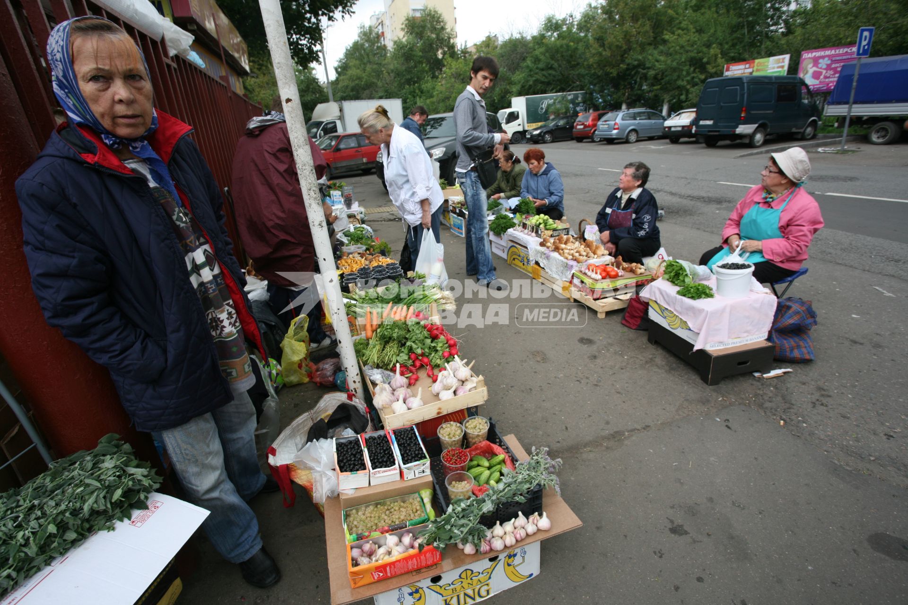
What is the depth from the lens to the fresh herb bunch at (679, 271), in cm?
399.8
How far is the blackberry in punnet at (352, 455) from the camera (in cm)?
241.0
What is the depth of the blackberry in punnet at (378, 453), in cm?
245.8
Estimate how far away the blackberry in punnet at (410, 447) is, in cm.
251.0
